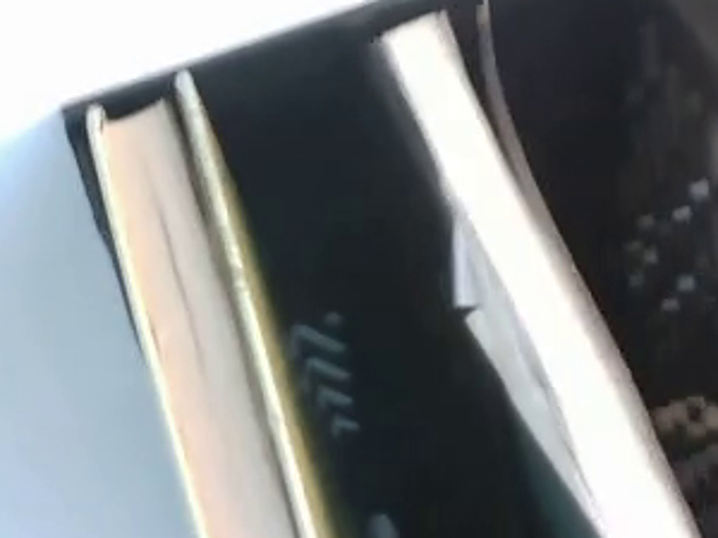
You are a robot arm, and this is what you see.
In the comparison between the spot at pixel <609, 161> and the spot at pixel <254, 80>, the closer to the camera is the spot at pixel <254, 80>.
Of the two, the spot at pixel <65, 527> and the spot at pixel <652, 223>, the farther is the spot at pixel <65, 527>.
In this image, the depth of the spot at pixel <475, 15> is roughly 48.2 centimeters.
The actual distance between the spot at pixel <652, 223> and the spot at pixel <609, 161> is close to 2.8 centimeters.
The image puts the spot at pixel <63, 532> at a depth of 62.3 centimeters.
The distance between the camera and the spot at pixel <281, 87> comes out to 46.9 centimeters.
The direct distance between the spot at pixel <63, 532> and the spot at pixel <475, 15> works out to 29.4 centimeters.
